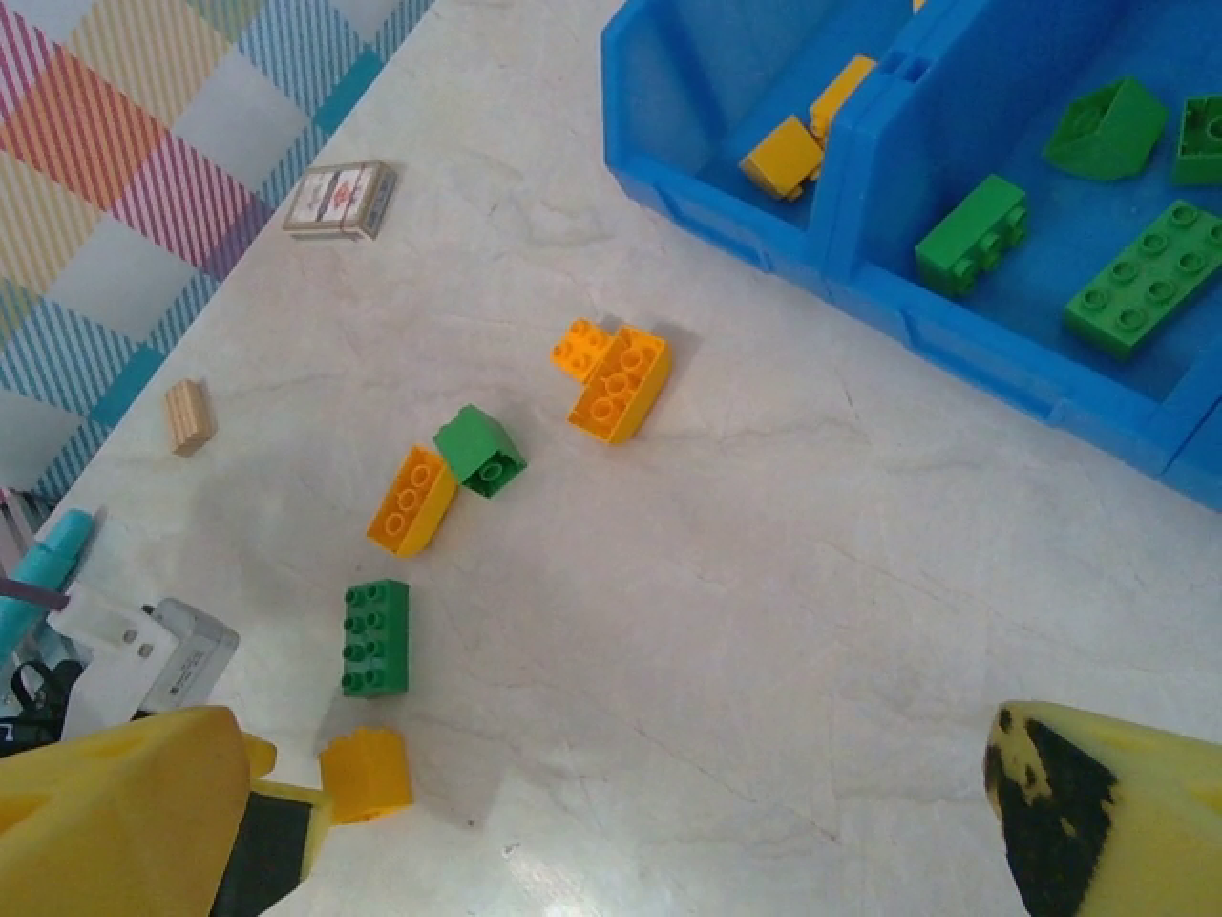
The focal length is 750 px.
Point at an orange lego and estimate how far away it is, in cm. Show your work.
Pixel: (409, 516)
Endpoints: (390, 551), (440, 457)
Size in the image = sqrt((440 - 390)^2 + (551 - 457)^2) = 106 px
True size ≈ 6.3 cm
Distance = focal length * true size / size in the image = 750 * 6.3 / 106 = 44.6 cm
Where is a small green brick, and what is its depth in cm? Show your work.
Pixel: (1156, 276)
Endpoints: (1122, 251), (1178, 309)
Size in the image = sqrt((1178 - 1122)^2 + (309 - 251)^2) = 81 px
True size ≈ 3.3 cm
Distance = focal length * true size / size in the image = 750 * 3.3 / 81 = 30.6 cm
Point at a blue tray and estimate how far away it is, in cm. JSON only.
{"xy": [974, 81], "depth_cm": 30.5}
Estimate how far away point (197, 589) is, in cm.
53.4
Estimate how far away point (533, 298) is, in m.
0.484
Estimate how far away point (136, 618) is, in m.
0.320
